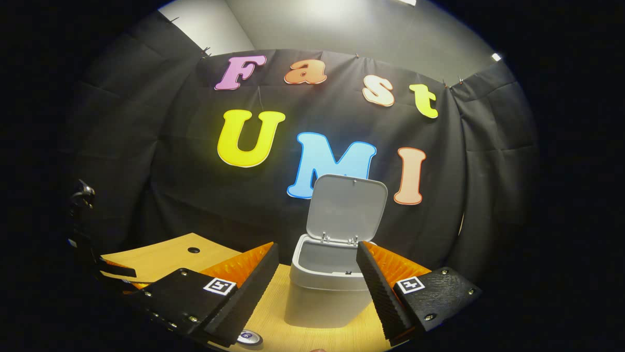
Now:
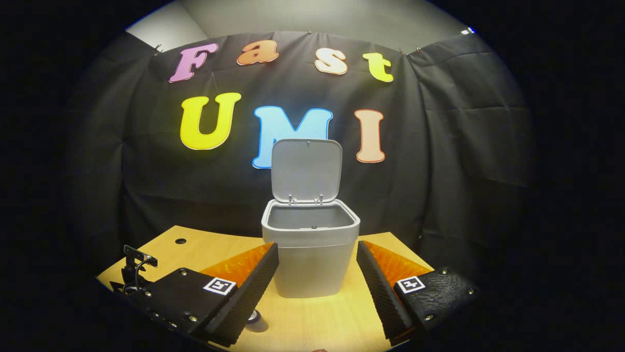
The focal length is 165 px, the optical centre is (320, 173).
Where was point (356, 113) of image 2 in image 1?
[400, 151]
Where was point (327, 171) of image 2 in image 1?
[368, 212]
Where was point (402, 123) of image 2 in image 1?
[442, 163]
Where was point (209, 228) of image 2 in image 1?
[227, 243]
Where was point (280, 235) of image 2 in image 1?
[310, 276]
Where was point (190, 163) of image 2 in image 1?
[223, 177]
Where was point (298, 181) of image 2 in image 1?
[335, 220]
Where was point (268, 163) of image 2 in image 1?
[304, 193]
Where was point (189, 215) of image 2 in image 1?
[210, 227]
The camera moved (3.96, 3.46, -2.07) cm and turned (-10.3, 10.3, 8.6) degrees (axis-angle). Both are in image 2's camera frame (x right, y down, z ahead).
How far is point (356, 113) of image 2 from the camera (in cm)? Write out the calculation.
In image 1: (400, 151)
Lens distortion: too large to triangulate
Depth by eye: about 74.3 cm
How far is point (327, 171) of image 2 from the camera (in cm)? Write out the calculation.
In image 1: (368, 212)
Lens distortion: too large to triangulate
Depth by eye: about 46.8 cm
